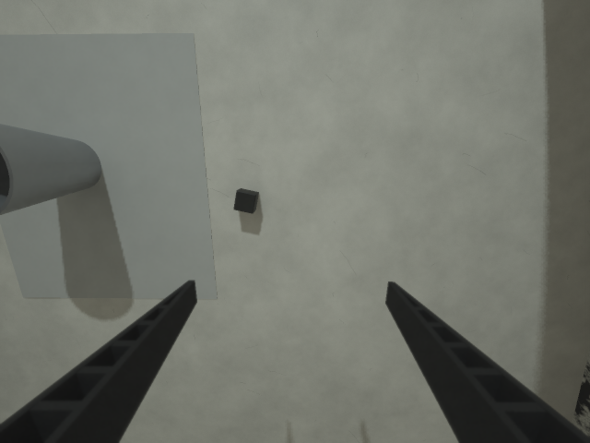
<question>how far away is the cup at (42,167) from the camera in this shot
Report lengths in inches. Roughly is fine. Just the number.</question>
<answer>9</answer>
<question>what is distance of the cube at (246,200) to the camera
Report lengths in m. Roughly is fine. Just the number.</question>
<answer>0.29</answer>
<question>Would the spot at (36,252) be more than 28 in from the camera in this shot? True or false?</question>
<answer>False</answer>
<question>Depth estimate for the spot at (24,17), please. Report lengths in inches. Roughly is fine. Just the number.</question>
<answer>10</answer>
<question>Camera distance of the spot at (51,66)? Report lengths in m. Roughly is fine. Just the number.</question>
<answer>0.27</answer>
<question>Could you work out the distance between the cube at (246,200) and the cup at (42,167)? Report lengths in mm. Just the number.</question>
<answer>184</answer>
